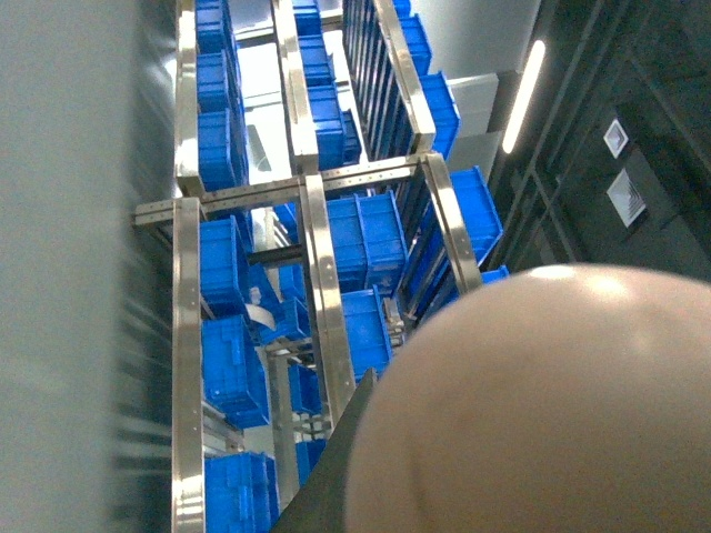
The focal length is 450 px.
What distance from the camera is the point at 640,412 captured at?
5.7 cm

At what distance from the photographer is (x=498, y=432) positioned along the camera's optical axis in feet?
0.20

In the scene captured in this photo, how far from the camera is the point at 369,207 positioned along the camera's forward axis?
6.539 ft

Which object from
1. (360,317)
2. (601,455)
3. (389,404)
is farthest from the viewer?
(360,317)

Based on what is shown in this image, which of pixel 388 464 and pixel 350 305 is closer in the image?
pixel 388 464

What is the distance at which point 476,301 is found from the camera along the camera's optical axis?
0.08m

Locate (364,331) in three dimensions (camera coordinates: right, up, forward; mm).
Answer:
(-4, -209, 1701)

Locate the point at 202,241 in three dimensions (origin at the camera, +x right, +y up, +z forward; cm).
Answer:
(-71.0, 15.2, 194.2)

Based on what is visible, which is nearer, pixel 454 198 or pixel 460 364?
pixel 460 364

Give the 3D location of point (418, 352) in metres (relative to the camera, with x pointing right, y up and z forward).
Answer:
(0.009, -0.013, 0.078)

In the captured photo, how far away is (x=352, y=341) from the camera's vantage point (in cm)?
168.3

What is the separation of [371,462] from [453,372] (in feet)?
0.07

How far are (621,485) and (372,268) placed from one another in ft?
5.98

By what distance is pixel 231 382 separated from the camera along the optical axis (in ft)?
5.76

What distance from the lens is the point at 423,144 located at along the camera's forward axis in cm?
215.7

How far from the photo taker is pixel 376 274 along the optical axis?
6.368 ft

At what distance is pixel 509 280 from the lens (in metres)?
0.08

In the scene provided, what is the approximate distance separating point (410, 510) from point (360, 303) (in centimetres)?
169.2

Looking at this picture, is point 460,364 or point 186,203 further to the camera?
point 186,203

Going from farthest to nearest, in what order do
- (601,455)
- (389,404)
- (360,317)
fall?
(360,317) > (389,404) > (601,455)

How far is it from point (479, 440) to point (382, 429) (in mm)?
19

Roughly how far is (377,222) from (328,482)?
6.210ft
